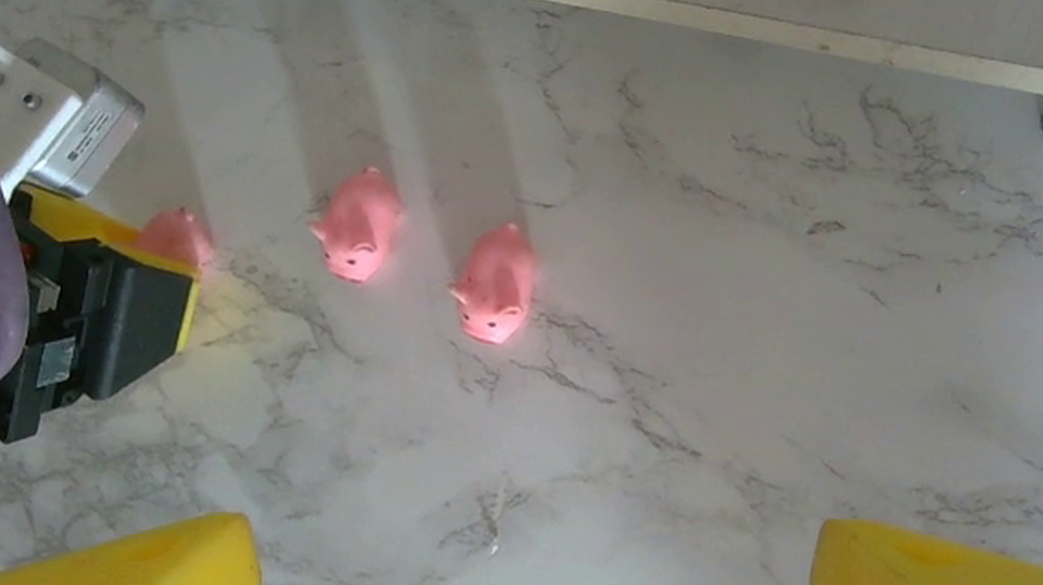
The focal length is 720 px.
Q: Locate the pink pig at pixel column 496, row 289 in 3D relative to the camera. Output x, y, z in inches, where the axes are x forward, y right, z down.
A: (11.4, -0.5, 0.2)
